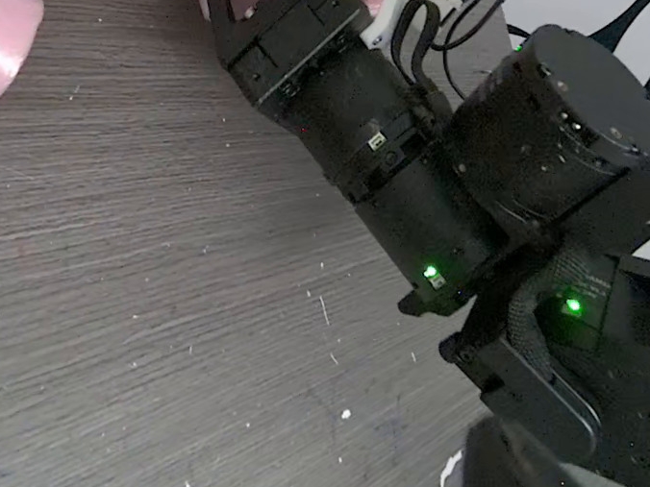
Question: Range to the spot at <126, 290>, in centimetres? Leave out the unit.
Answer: 30.4

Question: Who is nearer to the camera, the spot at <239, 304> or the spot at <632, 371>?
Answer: spot at <632, 371>

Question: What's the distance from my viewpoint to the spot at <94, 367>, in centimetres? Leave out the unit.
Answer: 28.7

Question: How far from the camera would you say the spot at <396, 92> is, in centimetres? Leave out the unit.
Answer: 29.4

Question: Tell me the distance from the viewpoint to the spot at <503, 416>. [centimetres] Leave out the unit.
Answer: 29.9

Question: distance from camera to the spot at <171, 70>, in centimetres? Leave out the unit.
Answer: 33.9

